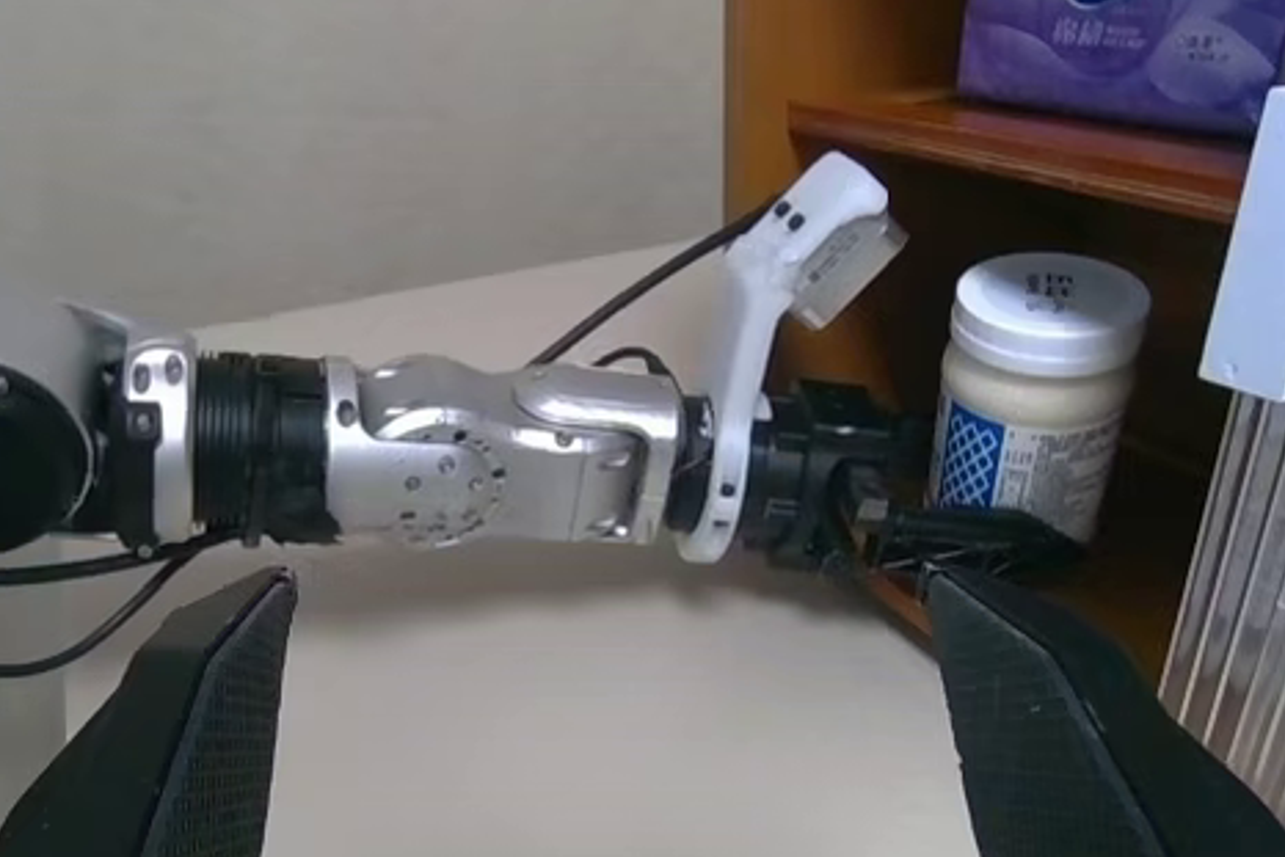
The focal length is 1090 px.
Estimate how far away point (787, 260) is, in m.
0.316
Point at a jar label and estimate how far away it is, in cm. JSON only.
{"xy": [1046, 472], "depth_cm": 30.6}
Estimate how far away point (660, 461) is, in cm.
32.2
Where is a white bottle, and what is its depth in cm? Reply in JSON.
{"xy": [1046, 323], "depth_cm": 28.8}
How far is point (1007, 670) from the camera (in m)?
0.091
